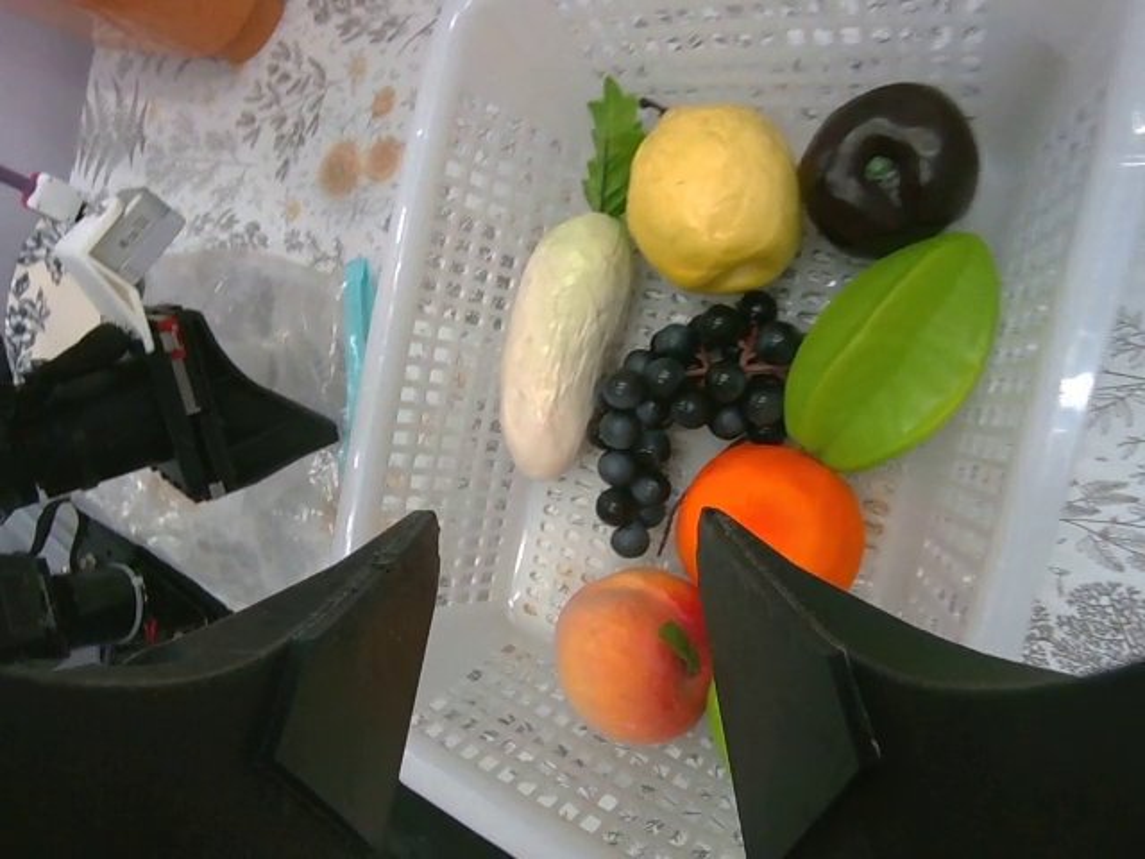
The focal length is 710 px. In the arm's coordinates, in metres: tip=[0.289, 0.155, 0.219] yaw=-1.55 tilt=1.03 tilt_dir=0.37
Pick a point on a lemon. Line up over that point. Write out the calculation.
Lemon: pixel (712, 188)
Going straight down, the gripper lands at: (755, 507)
Offset right in the image ≈ -0.008 m
Offset up in the image ≈ 0.121 m
Image right, in the arm's axes = (cos(yaw), sin(yaw)) = (cos(-1.55), sin(-1.55)) = (0.021, -1.000)
Image up, in the arm's axes = (-sin(yaw), cos(yaw)) = (1.000, 0.021)
Move = offset right × image right + offset up × image up = -0.008 × (0.021, -1.000) + 0.121 × (1.000, 0.021) = (0.121, 0.011) m
New position = tip + move = (0.289, 0.155) + (0.121, 0.011) = (0.410, 0.166) m
Length of the move = √(0.121² + 0.011²) = 0.121 m
Lined up to begin with (within 0.02 m)? 0.121 ≥ 0.02, so no
